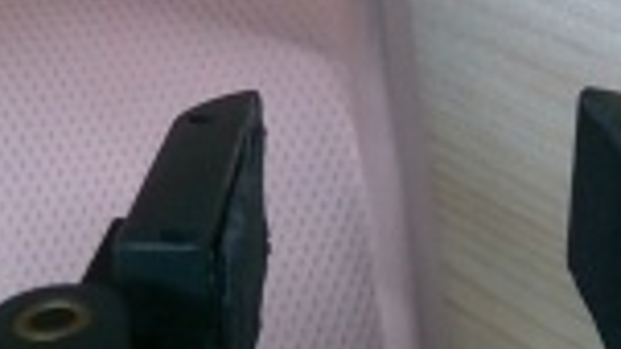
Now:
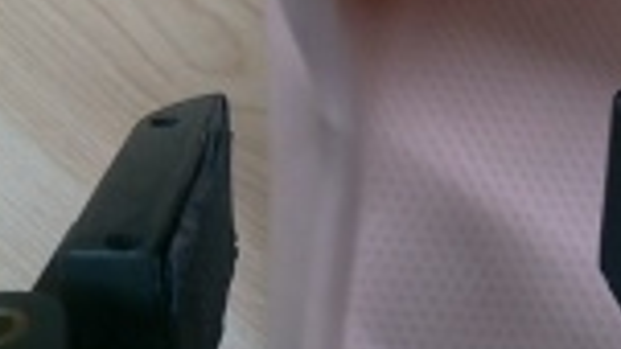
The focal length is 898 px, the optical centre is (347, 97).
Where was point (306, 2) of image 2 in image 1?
out of view
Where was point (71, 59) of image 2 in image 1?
out of view
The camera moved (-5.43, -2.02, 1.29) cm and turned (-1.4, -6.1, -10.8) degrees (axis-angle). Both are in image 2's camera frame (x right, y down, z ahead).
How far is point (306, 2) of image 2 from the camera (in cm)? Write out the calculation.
In image 1: out of view, so can't triangulate
Depth ~ 10.5 cm
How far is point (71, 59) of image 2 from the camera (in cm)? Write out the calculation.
In image 1: out of view, so can't triangulate
Depth ~ 16.4 cm
